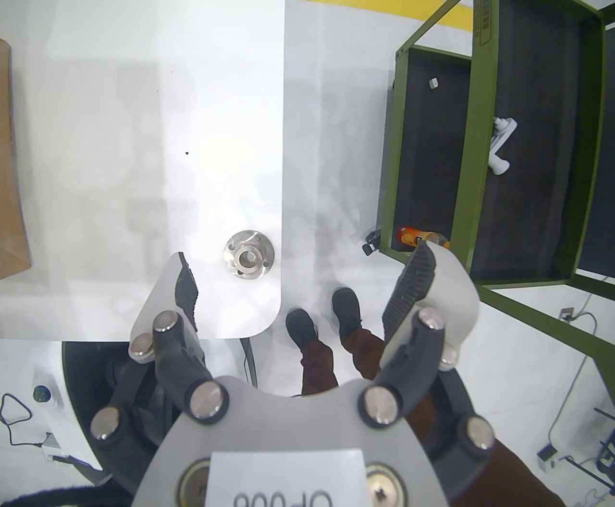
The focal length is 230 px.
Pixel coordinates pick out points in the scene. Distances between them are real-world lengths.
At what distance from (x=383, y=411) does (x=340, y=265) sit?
2.850 ft

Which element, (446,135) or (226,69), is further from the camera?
(446,135)

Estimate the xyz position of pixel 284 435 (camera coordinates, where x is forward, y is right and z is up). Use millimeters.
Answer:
(50, -3, -43)

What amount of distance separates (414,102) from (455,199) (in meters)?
0.361

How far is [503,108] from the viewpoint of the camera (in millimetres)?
446

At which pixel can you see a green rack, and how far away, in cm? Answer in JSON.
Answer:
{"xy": [481, 143], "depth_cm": 42.8}

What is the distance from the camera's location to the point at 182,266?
0.110 meters

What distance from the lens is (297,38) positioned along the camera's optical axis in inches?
29.04

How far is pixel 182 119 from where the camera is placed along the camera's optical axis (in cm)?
22.8

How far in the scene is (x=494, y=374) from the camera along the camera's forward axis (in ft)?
3.796

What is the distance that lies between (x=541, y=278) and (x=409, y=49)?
743 millimetres

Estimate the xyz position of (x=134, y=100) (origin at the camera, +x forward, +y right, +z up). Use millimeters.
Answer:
(219, -163, 142)

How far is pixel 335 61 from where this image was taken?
76.7cm

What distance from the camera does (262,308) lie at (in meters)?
0.278

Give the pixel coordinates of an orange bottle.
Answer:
(417, 236)

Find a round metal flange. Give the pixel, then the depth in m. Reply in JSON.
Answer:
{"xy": [249, 254], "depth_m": 0.248}

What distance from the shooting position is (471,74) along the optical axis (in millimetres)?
426

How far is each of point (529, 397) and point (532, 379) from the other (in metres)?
0.144

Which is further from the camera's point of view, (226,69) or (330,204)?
(330,204)
